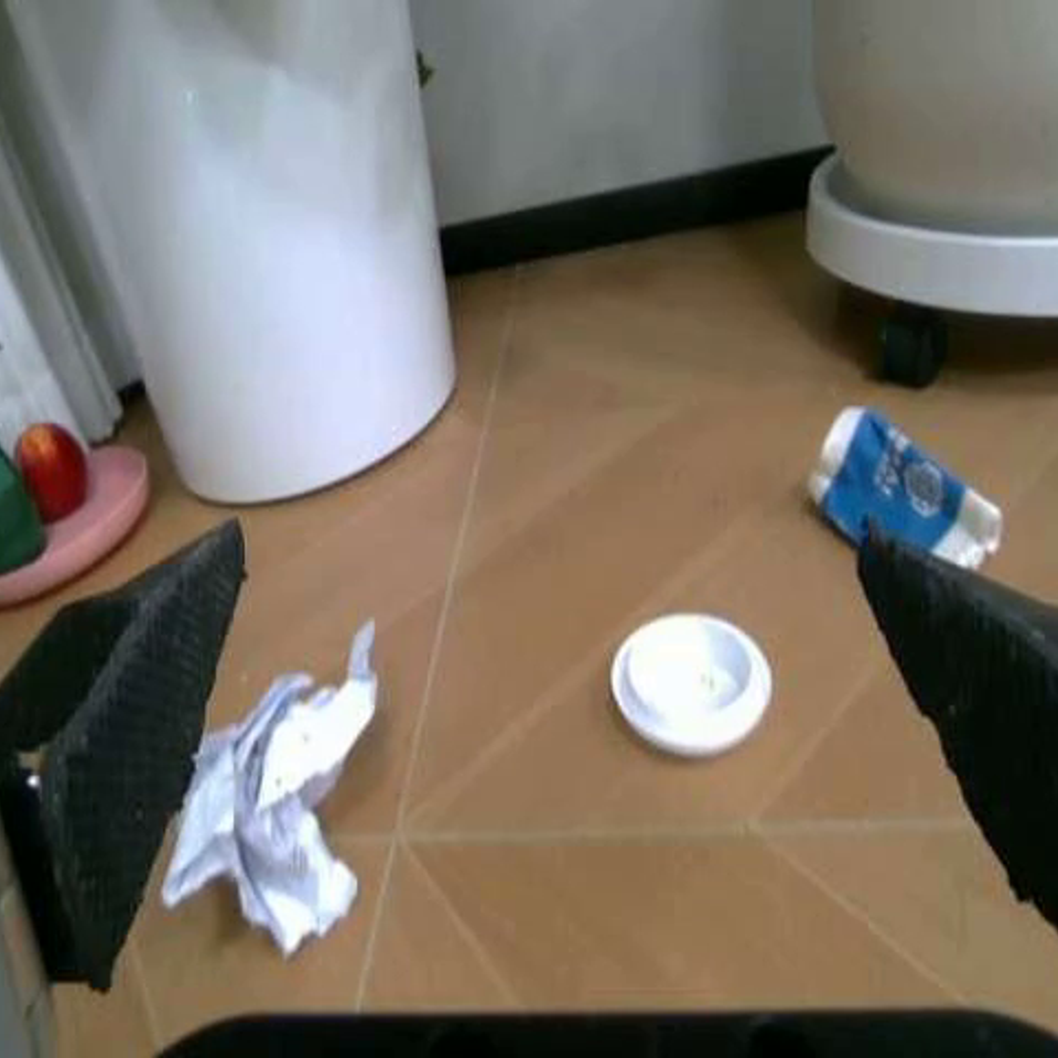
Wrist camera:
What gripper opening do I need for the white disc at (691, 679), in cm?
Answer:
9.8 centimeters
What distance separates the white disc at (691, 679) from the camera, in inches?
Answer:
18.3 inches
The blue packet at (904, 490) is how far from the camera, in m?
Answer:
0.498 meters
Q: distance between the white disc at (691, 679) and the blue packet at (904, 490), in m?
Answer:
0.190 meters
